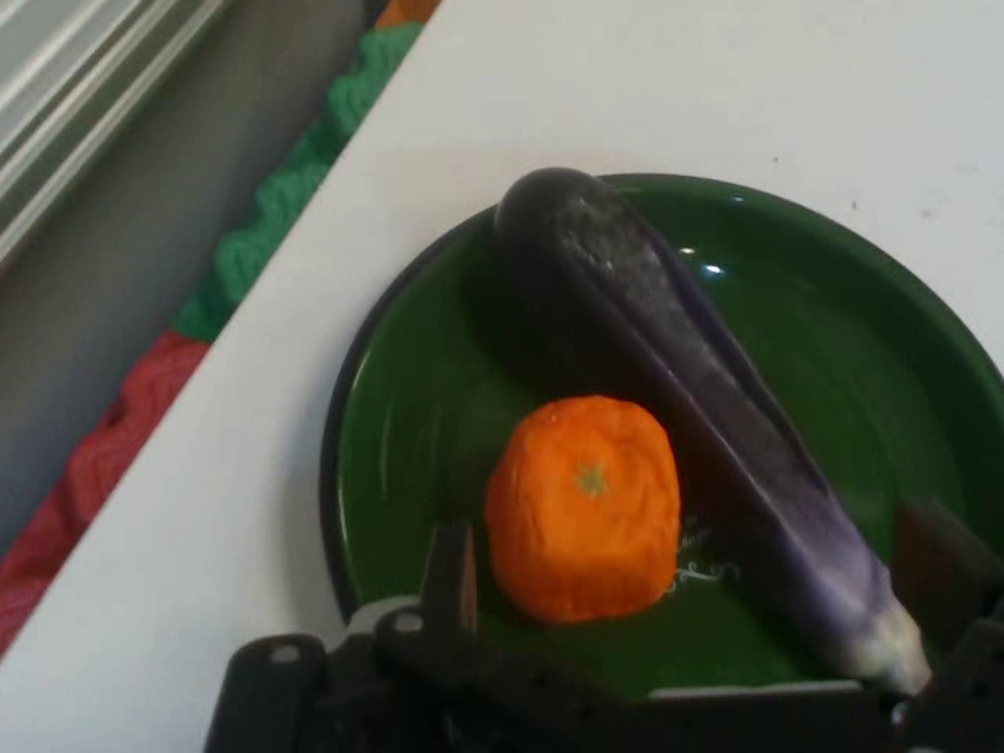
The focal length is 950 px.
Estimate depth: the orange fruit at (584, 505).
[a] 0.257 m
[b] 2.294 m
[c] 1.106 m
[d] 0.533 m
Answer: a
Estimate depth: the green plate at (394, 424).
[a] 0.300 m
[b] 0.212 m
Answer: a
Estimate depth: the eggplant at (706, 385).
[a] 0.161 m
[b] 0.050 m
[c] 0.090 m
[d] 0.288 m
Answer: d
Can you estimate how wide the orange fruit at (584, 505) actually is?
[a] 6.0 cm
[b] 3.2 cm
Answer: a
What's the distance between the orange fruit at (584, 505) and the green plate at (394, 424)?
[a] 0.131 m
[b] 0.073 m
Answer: b
